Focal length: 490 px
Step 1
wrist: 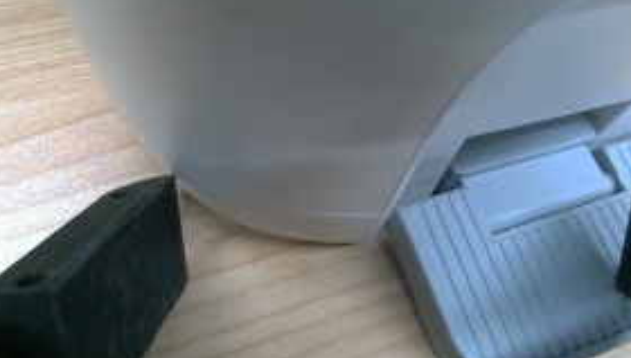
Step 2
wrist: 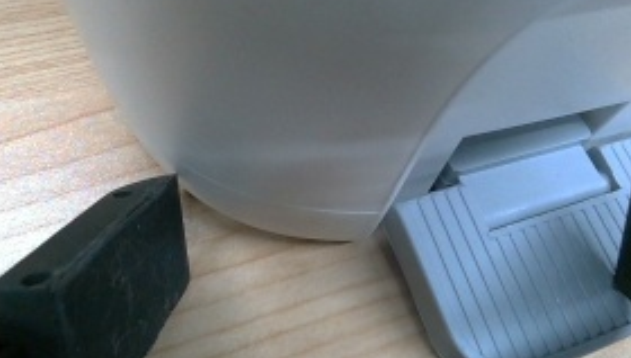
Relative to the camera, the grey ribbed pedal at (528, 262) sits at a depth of 9.7 centimeters.
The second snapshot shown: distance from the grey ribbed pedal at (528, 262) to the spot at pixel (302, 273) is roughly 4.7 centimeters
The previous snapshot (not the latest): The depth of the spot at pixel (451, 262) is 9.5 centimeters.
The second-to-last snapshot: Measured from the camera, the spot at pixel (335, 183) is 8.1 centimeters away.
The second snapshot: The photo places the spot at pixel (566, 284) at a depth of 9.6 centimeters.
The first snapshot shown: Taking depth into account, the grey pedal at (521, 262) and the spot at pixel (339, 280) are 3.8 centimeters apart.
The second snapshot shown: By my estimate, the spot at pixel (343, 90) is 6.2 centimeters from the camera.
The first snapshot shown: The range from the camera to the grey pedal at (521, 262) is 9.6 centimeters.
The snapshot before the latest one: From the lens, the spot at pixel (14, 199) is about 10.9 centimeters away.
